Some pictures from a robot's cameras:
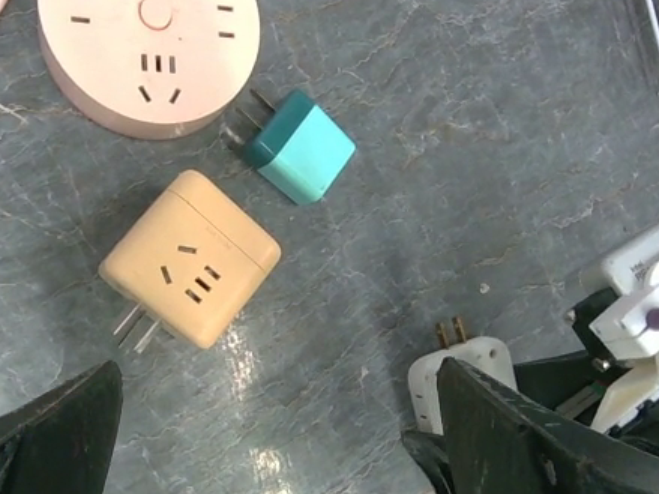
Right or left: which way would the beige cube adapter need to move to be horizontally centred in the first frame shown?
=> right
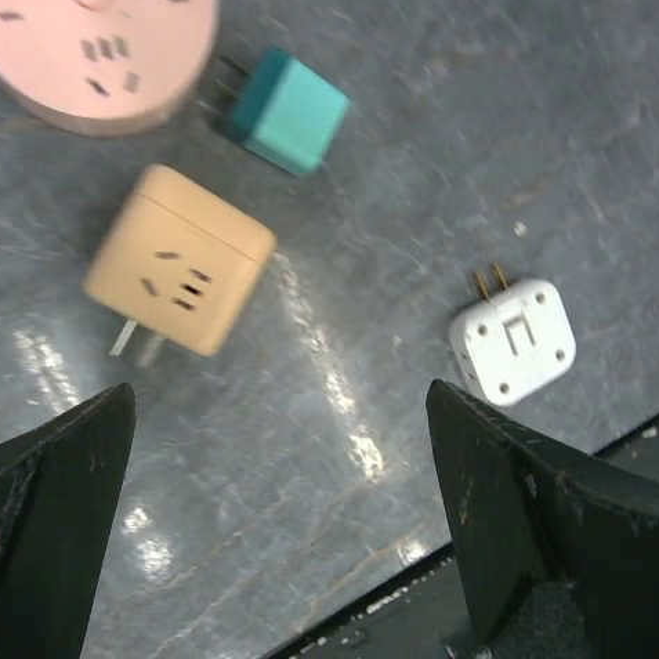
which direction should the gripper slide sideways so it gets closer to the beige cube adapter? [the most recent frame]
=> left
